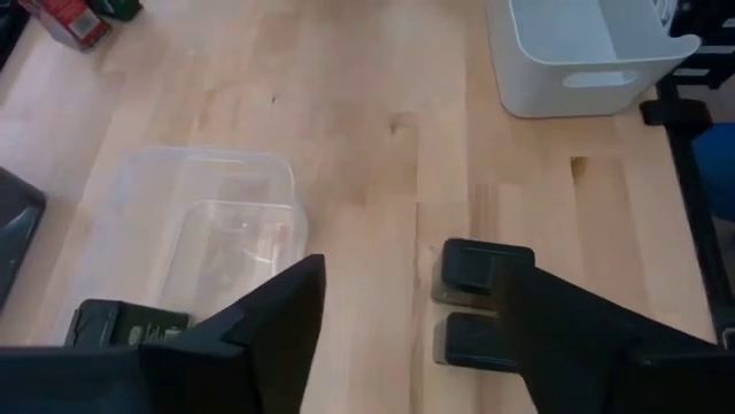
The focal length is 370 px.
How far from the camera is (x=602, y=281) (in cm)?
30.0

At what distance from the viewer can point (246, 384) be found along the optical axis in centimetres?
6.1

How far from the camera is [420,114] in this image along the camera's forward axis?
0.37 meters

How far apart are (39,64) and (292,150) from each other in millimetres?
334

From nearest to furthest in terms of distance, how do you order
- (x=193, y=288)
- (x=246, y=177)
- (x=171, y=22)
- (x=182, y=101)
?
(x=193, y=288) < (x=246, y=177) < (x=182, y=101) < (x=171, y=22)

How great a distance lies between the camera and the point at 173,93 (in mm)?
401

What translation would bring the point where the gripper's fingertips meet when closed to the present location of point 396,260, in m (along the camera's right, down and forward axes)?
(0.012, 0.023, 0.209)

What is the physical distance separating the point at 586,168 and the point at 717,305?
0.14 metres

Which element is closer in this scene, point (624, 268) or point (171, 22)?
point (624, 268)

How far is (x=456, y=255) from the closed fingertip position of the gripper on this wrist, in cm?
13.2

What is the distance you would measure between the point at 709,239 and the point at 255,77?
44.9 centimetres

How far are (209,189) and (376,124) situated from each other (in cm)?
17.3

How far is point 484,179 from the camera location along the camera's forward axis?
340 mm

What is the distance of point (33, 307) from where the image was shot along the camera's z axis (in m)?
0.33

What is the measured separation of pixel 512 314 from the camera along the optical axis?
9.1cm

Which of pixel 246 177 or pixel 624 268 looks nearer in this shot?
pixel 624 268

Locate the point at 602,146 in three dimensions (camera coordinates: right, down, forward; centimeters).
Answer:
(21.6, -6.0, 34.4)

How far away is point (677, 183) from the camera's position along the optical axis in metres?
0.33

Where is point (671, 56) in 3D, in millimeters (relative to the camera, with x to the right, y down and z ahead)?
(228, -117, 279)

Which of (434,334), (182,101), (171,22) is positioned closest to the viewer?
(434,334)

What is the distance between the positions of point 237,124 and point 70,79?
0.22 metres

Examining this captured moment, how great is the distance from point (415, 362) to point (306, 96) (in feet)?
0.91

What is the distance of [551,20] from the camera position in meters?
0.40

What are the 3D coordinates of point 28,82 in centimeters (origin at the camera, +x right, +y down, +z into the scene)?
(-39.2, -14.7, 42.1)

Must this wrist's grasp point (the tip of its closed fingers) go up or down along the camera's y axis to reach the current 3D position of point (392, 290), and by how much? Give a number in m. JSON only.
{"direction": "down", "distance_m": 0.047}

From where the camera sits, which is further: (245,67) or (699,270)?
(245,67)

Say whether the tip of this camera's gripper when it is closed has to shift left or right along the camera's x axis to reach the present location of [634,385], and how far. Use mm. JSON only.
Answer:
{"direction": "right", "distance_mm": 28}
